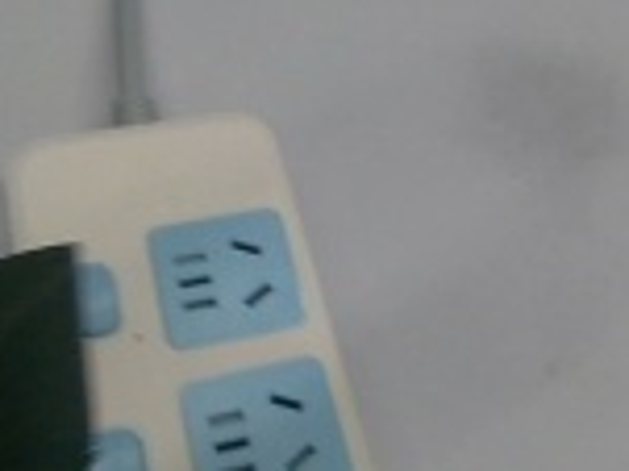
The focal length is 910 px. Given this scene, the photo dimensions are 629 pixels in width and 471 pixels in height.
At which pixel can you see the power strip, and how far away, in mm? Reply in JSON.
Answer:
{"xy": [235, 460], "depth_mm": 204}

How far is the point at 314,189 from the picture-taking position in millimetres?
277

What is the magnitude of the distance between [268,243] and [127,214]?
36mm

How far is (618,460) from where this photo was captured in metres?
0.245

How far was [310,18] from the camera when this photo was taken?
0.310 m

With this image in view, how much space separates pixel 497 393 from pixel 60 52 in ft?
0.562

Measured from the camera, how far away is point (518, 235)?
10.90 inches

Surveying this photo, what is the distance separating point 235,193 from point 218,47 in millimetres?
81

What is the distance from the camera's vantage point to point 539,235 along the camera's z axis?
0.277 m

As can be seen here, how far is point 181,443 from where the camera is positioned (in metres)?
0.205

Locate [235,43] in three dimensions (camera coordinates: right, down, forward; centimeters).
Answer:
(-2.5, -6.3, 30.2)

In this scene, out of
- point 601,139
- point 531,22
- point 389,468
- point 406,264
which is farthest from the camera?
point 531,22

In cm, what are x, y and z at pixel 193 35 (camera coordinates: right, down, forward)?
(-3.9, -6.6, 30.2)

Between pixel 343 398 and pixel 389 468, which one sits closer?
pixel 343 398

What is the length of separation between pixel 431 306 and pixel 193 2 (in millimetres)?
132

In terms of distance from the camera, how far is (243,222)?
0.234 metres

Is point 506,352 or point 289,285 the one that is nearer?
point 289,285

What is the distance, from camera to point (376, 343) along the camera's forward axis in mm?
255
